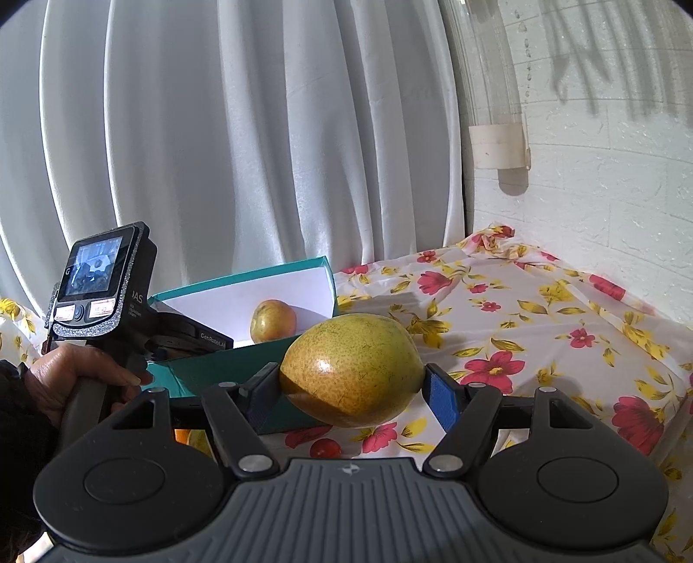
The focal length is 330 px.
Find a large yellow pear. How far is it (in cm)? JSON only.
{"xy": [354, 370], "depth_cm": 11.2}
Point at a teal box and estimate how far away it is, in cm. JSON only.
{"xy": [225, 303], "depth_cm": 45.8}
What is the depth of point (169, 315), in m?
0.225
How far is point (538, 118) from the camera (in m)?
0.433
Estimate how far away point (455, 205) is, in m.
0.683
